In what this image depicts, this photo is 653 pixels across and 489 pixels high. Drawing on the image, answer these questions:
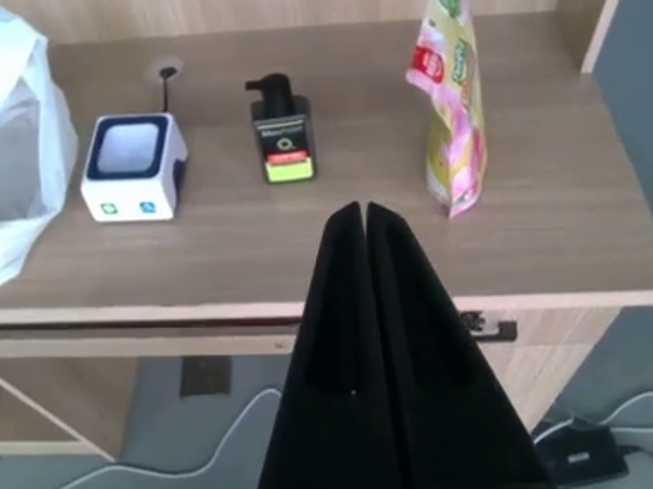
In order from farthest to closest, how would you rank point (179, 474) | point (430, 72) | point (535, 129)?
point (179, 474) > point (535, 129) > point (430, 72)

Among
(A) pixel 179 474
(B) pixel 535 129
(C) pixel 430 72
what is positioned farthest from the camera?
(A) pixel 179 474

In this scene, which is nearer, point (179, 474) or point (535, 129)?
point (535, 129)

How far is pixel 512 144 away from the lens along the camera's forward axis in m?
0.678

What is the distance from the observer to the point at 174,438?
1090 millimetres

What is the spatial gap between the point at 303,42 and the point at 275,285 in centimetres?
36.4

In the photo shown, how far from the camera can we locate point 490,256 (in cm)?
59.2

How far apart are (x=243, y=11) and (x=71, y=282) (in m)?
0.405

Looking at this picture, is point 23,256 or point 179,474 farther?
point 179,474

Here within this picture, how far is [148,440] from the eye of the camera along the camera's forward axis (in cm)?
109.2

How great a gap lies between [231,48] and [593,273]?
53.4 centimetres

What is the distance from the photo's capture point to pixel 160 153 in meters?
0.612

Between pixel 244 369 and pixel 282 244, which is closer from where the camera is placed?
pixel 282 244

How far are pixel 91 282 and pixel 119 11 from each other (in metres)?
0.382

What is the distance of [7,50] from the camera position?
0.626 m

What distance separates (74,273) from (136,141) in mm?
162

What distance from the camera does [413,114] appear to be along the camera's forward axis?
690mm

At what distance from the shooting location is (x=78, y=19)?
74.6 cm

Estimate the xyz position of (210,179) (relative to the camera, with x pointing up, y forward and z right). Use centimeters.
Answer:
(7.5, 64.2, -13.3)

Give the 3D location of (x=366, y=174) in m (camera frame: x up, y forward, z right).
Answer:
(0.082, 0.655, 0.047)

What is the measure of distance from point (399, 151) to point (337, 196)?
98mm

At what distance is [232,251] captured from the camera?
1.934 feet

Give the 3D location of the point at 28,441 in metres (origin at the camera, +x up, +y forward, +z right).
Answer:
(-0.367, 1.013, -0.553)
